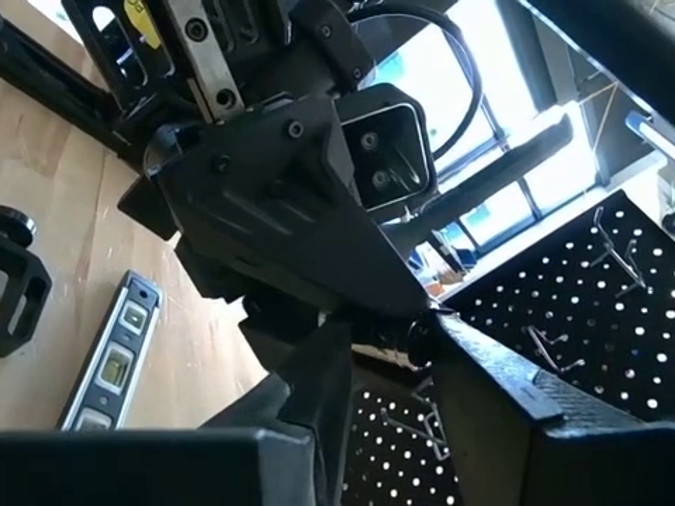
Please report the distance between the lens and the spot at pixel x=467, y=229.
Options: 8.12m | 14.43m | 2.57m | 4.57m
Answer:
4.57m
What distance is the spot at pixel x=643, y=131 from the camera at?
Options: 1.08m | 1.94m | 3.47m
Answer:
3.47m
What distance is the spot at pixel x=494, y=111 from the camera at?
Options: 3.90m | 2.45m
Answer:
3.90m
The spot at pixel x=86, y=318 is how far from the camera?
Options: 0.39m | 1.62m | 0.79m
Answer:
0.39m
Which has the lower depth value, the spot at pixel x=24, y=45 or the spot at pixel x=24, y=478?
Options: the spot at pixel x=24, y=45 | the spot at pixel x=24, y=478
Answer:
the spot at pixel x=24, y=478
Find the distance between the spot at pixel x=594, y=124 and the camera.
Options: 3.80m | 8.32m | 18.25m | 40.01m
Answer:
3.80m
